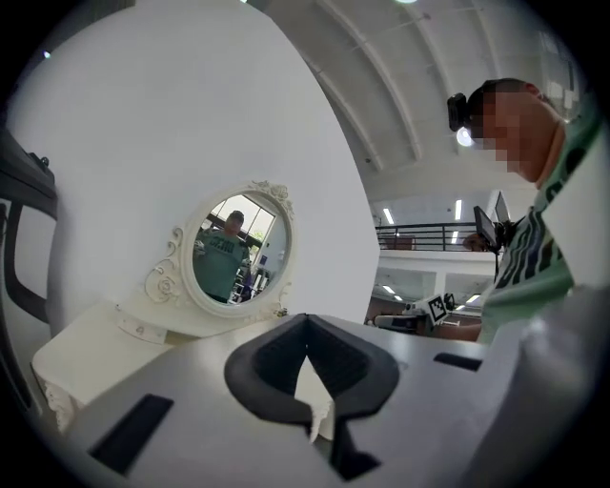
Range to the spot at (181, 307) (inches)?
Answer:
17.7
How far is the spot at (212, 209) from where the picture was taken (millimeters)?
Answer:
542
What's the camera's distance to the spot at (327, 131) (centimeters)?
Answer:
110.2
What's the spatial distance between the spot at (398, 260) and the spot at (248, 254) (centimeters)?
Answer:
366.4
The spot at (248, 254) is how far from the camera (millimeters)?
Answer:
689
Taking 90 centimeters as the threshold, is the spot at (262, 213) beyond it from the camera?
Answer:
No.
